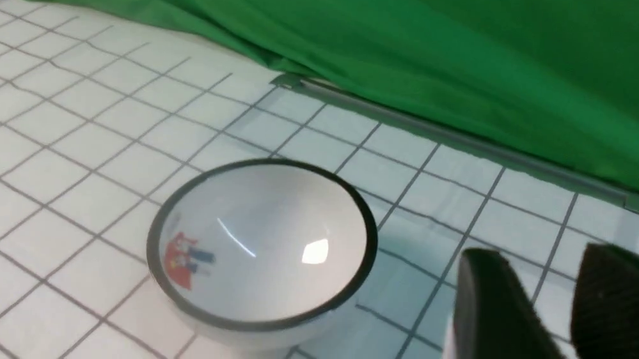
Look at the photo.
Does the green cloth at pixel (513, 16) need moving right or left to be centred horizontally in the frame?
Answer: left
Is the bowl at pixel (261, 241) too wide to fit between gripper fingers that open to 50 mm?
Answer: Yes.
In the wrist camera image, does the bowl at pixel (261, 241) need to be moved right or left to be at the green cloth at pixel (513, 16)?
Answer: right
To get the bowl at pixel (261, 241) to the green cloth at pixel (513, 16), which way does it have to go in the frame: down or up?
Answer: up
